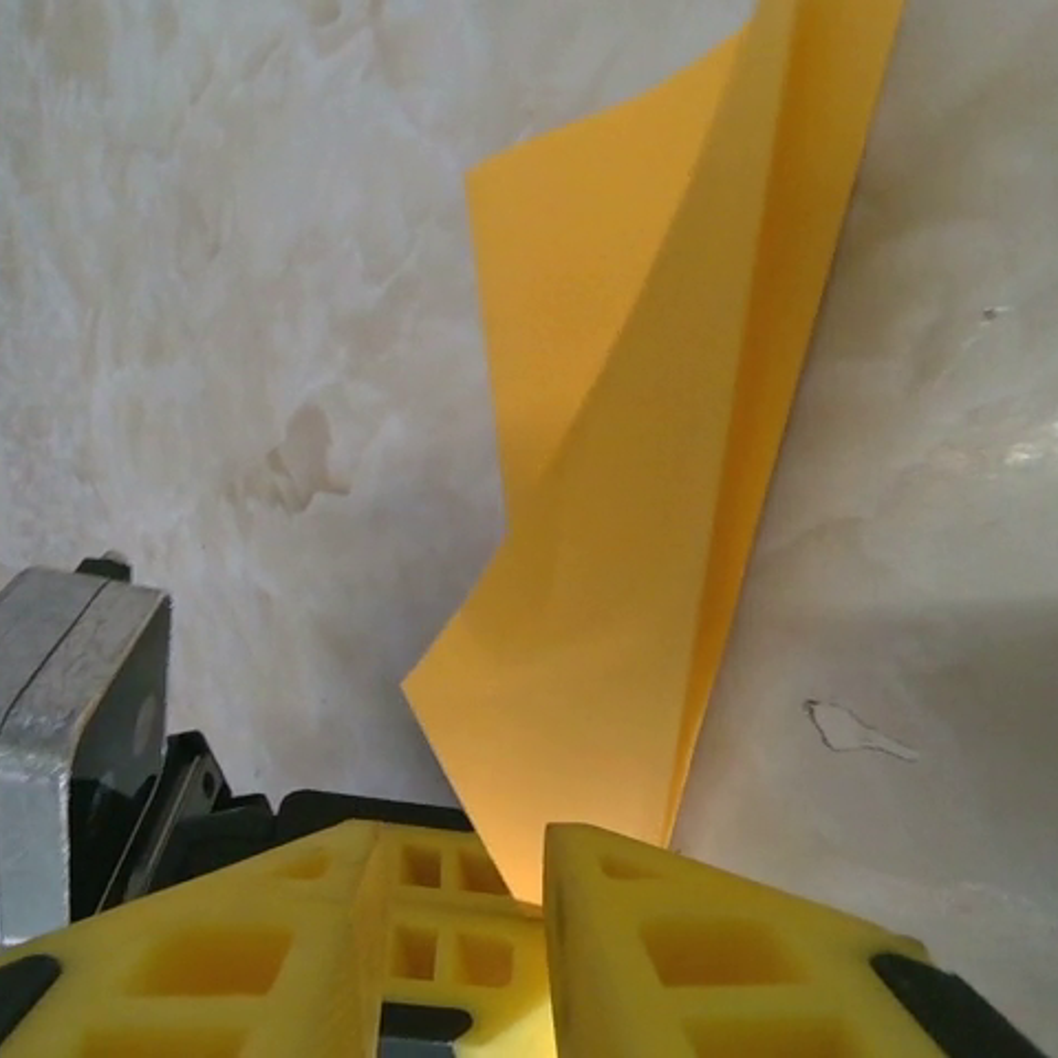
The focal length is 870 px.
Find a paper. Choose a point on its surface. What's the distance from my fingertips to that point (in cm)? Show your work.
Where the fingertips would meet: at (467, 866), depth ≈ 9.3 cm
Paper: at (660, 236), depth ≈ 13.1 cm
Forward = object depth - fingertip depth = 13.1 - 9.3 = 3.8 cm
Right of the fingertips ≈ 2.9 cm
Down from the fingertips ≈ -8.1 cm
Straight-line distance = √(forward² + right² + down²) = √(3.8² + 2.9² + (-8.1)²) = 9.4 cm
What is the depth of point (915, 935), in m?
0.121
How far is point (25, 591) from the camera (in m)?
0.128
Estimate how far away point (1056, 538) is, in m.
0.100
